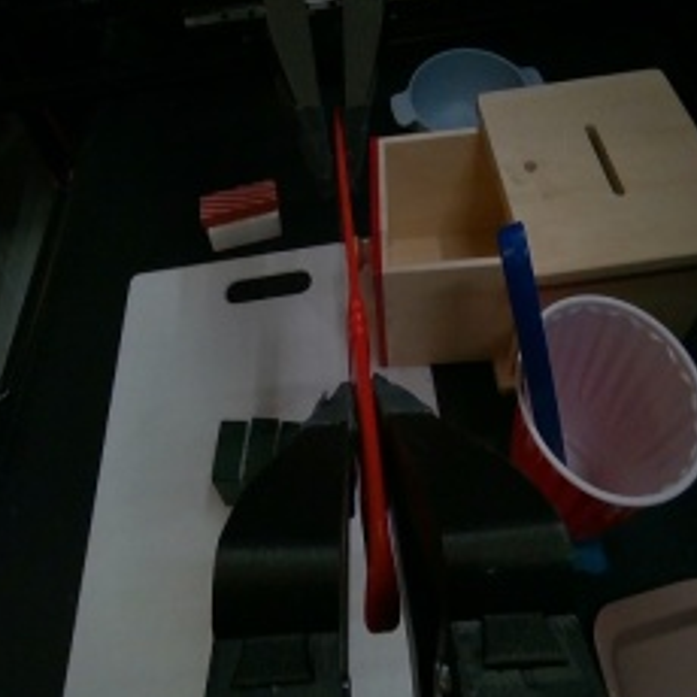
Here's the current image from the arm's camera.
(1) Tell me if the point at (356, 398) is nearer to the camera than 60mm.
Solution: no
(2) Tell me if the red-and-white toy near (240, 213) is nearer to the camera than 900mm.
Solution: yes
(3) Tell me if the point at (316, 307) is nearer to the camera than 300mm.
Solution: no
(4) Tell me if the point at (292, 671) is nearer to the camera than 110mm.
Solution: yes
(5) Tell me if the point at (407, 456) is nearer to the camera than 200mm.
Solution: yes
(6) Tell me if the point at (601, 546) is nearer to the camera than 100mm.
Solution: no
